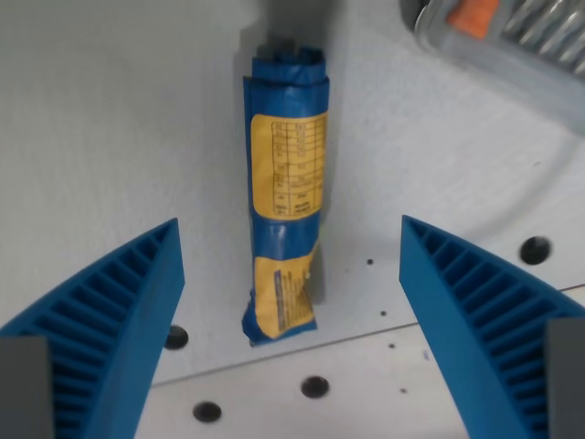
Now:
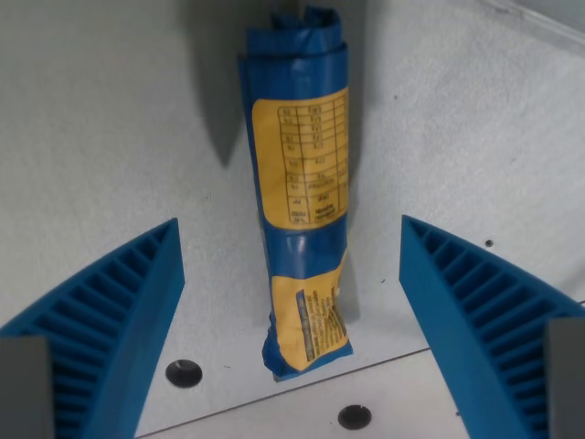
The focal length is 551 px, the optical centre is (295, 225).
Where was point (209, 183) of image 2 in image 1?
[210, 177]
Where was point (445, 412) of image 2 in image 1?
[392, 389]
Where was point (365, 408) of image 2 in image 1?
[324, 379]
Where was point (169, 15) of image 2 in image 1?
[192, 41]
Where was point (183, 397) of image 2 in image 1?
[170, 358]
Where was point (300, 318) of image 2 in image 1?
[275, 293]
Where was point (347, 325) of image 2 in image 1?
[314, 305]
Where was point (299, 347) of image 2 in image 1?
[273, 317]
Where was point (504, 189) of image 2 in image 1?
[448, 203]
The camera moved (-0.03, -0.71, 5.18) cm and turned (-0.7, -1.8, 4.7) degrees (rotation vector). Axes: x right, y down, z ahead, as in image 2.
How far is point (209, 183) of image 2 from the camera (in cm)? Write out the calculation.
Same point in image 1: (210, 177)
Lens distortion: small
Without the rotation = (210, 177) rotated by (0.7, 1.8, -4.7) degrees = (224, 177)
Disparity in x = 224 − 209 = 15 px
Pixels from centre = 224 − 295 = -71 px
Depth = (focal length × move right − pixels from centre × move ahead) / disparity = (551 × (-0.03) − (-71) × 5.18) / 15 = (-16.53 − (-367.78)) / 15 = 351.25 / 15 = 23.4 cm
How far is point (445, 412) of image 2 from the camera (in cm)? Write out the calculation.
Same point in image 1: (392, 389)
Lens distortion: small
Without the rotation = (392, 389) rotated by (0.7, 1.8, -4.7) degrees = (422, 374)
Disparity in y = 374 − 412 = -38 px
Pixels from centre = 374 − 225 = 149 px
Depth = (focal length × move down − pixels from centre × move ahead) / disparity = (551 × (-0.71) − 149 × 5.18) / (-38) = (-391.21 − 771.82) / (-38) = -1163.03 / (-38) = 30.6 cm
